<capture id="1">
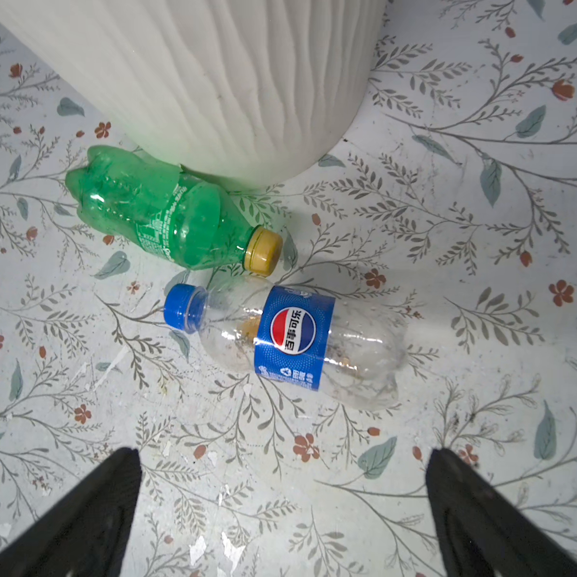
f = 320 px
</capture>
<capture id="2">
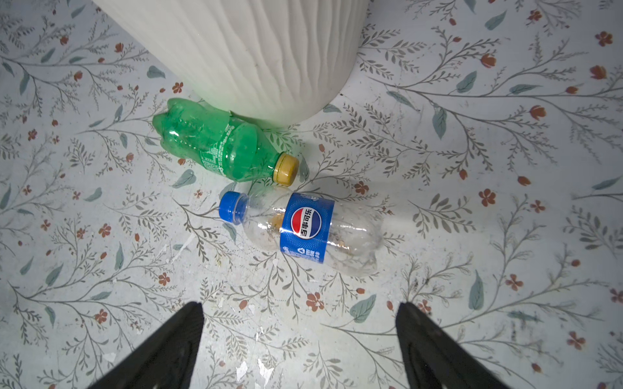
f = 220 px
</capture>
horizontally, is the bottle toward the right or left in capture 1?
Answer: left
